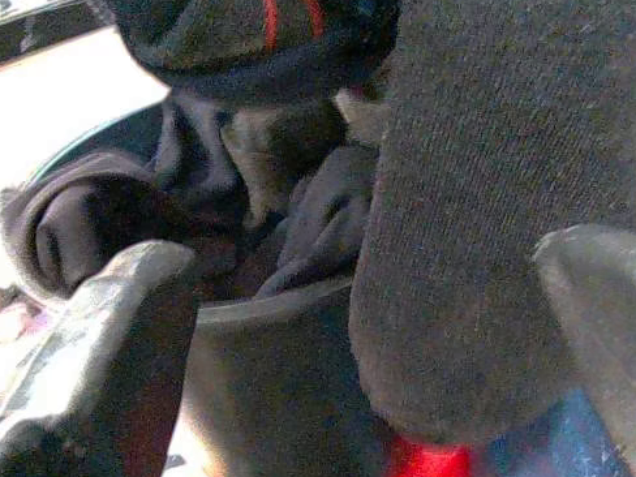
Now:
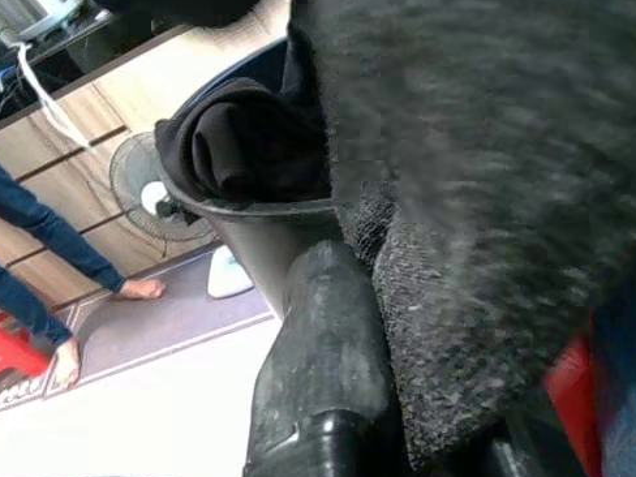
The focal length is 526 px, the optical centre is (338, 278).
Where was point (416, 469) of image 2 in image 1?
on the gripper
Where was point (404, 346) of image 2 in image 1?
moved
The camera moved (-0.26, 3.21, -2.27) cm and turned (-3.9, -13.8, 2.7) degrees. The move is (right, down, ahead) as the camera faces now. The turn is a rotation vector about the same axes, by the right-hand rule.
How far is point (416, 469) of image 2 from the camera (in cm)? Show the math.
In image 1: it moves with the camera, so can't triangulate
Estimated depth: about 6.1 cm
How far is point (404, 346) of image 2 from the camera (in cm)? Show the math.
In image 1: it moved, so can't triangulate
Estimated depth: about 6.1 cm
